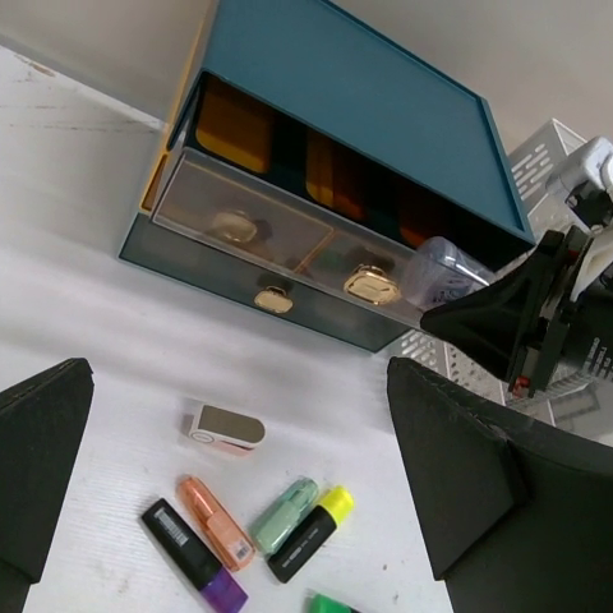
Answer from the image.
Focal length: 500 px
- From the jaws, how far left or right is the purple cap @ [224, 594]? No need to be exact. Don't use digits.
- Two centimetres to the left.
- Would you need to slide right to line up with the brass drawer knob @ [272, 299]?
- Yes.
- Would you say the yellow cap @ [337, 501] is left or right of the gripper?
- Right.
